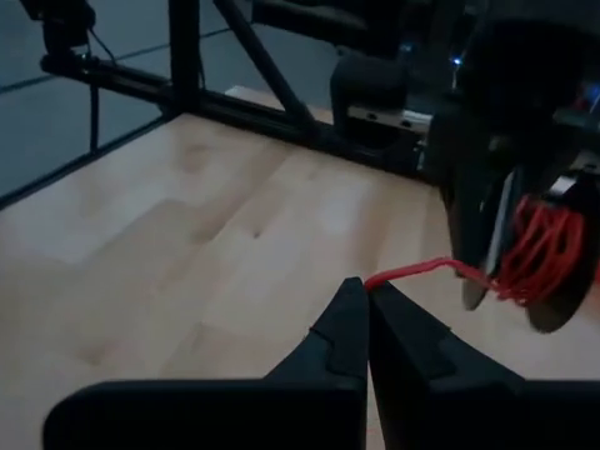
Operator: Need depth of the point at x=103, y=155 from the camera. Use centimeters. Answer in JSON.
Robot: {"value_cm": 53.3}
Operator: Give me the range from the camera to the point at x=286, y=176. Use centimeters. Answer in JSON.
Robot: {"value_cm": 55.5}
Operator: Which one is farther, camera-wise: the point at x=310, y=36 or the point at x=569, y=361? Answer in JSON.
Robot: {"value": "point at x=310, y=36"}
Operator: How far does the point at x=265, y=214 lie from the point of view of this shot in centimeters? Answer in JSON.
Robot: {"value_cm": 48.0}
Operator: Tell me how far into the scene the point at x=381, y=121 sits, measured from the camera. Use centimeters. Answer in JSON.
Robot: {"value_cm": 23.0}
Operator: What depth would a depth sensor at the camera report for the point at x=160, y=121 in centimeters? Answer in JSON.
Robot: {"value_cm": 63.8}
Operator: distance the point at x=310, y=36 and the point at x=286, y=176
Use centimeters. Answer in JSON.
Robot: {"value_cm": 54.8}
